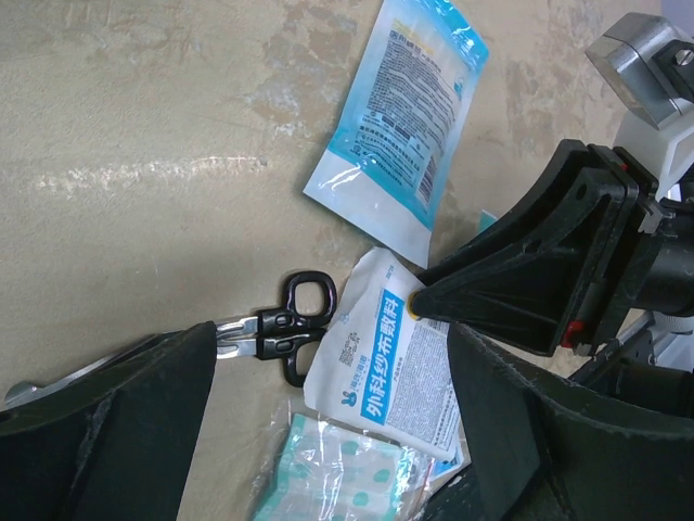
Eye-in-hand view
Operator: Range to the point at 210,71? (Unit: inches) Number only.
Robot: 7.7
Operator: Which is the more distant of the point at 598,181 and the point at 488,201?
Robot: point at 488,201
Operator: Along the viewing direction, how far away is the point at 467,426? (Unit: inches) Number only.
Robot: 4.9
